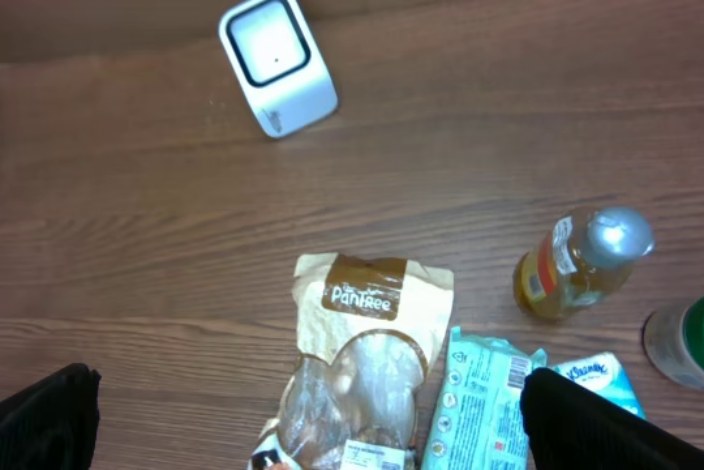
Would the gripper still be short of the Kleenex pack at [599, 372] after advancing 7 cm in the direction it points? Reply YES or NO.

YES

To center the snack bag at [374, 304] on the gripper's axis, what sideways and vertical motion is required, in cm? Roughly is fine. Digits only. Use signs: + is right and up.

(5, -14)

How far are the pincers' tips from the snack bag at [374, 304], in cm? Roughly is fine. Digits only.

29

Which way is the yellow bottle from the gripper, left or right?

right

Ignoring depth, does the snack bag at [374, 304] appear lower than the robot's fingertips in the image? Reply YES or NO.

NO

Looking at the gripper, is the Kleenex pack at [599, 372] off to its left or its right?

right

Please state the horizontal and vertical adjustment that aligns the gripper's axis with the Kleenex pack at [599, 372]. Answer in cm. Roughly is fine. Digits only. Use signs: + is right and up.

(21, -16)

